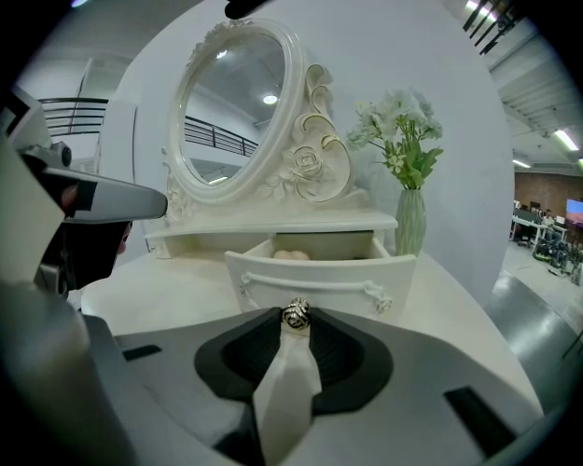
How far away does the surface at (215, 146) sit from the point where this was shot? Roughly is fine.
about 140 inches
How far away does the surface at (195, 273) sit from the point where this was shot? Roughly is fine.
about 11 inches
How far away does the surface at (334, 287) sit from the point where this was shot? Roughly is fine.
about 4 inches
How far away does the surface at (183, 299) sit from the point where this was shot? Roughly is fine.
about 7 inches
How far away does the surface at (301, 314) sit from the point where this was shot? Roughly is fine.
about 4 inches
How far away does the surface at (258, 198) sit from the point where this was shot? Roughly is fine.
about 13 inches
